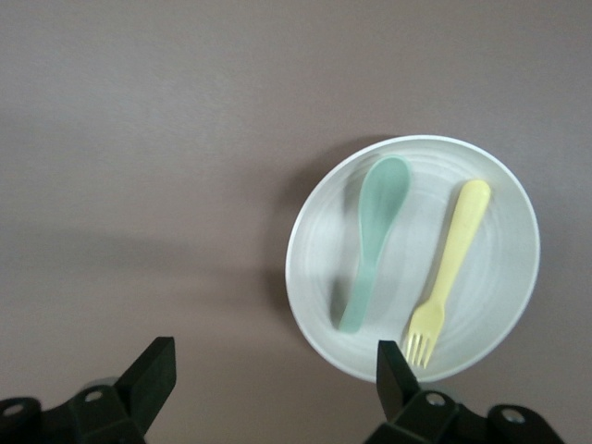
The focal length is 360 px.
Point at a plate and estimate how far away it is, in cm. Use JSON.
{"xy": [492, 290], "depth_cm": 30.3}
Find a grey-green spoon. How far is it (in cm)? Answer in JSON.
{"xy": [385, 185], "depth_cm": 26.7}
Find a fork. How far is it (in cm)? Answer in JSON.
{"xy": [426, 323], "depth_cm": 30.3}
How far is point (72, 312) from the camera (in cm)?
28.7
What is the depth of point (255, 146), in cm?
27.2
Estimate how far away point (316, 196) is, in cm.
26.5
